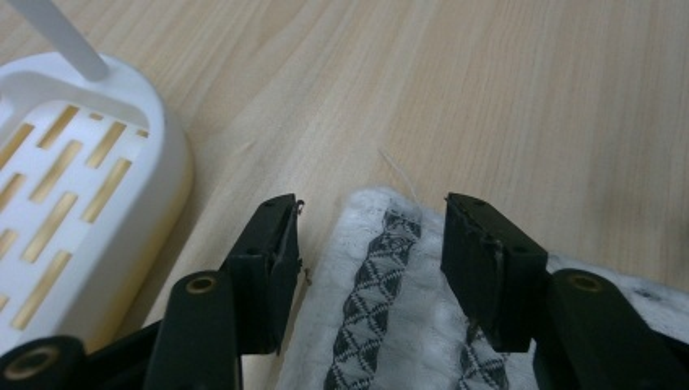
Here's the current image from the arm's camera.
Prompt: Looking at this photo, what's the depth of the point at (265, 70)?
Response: Close to 14.1 cm.

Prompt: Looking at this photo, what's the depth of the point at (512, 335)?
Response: Close to 6.8 cm.

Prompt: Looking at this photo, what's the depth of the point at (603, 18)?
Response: Close to 16.0 cm.

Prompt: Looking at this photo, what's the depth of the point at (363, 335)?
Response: Close to 10.4 cm.

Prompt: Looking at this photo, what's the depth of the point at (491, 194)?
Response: Close to 12.6 cm.

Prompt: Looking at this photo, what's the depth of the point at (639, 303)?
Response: Close to 11.1 cm.

